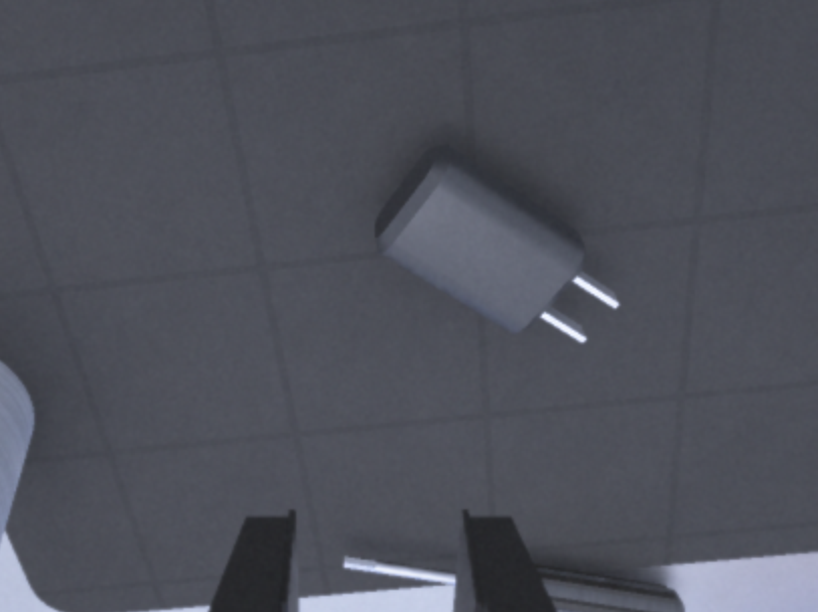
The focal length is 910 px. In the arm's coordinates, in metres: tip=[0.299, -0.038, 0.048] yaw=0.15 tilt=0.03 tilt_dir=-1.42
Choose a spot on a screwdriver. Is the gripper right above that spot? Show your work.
Screwdriver: at (577, 596)
Spot straight below the gripper: (365, 158)
Error right in the picture: about 0.070 m
Error up in the picture: about -0.143 m
Picture right, in the arm's axes = (cos(yaw), sin(yaw)) = (cos(0.15), sin(0.15)) = (0.989, 0.149)
Picture up, in the arm's axes = (-sin(yaw), cos(yaw)) = (-0.149, 0.989)
Move = error right * picture right + error up * picture up = 0.070 * (0.989, 0.149) + (-0.143) * (-0.149, 0.989) = (0.091, -0.131) m
Target = tip + move = (0.299, -0.038) + (0.091, -0.131) = (0.390, -0.169) m
Length of the move = sqrt(0.091^2 + (-0.131)^2) = 0.160 m
Lined up (within 0.02 m)? 0.160 >= 0.02, so no
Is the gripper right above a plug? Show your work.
Plug: at (484, 242)
Spot straight below the gripper: (365, 158)
Error right in the picture: about 0.029 m
Error up in the picture: about -0.014 m
Picture right, in the arm's axes = (cos(yaw), sin(yaw)) = (cos(0.15), sin(0.15)) = (0.989, 0.149)
Picture up, in the arm's axes = (-sin(yaw), cos(yaw)) = (-0.149, 0.989)
Move = error right * picture right + error up * picture up = 0.029 * (0.989, 0.149) + (-0.014) * (-0.149, 0.989) = (0.031, -0.010) m
Target = tip + move = (0.299, -0.038) + (0.031, -0.010) = (0.330, -0.048) m
Length of the move = sqrt(0.031^2 + (-0.010)^2) = 0.033 m
Lined up (within 0.02 m)? 0.033 >= 0.02, so no
